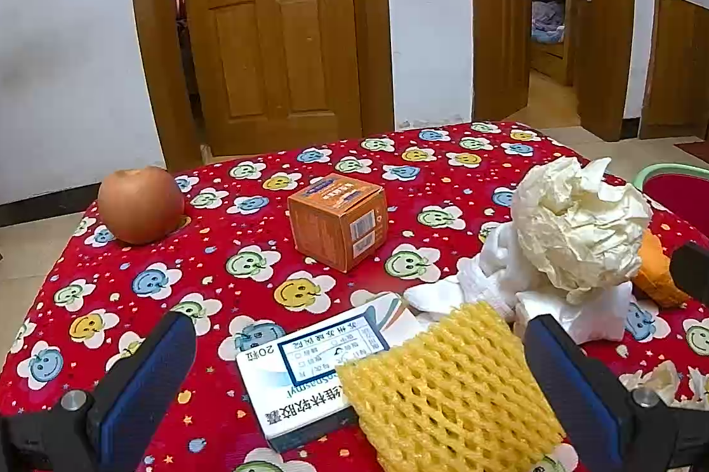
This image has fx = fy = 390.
> Pushing the apple from its right side in the image, would it travel toward the edge or the middle of the photo?
The edge
> Should the camera swing left or right to bring the apple toward the centre of the view?
Left
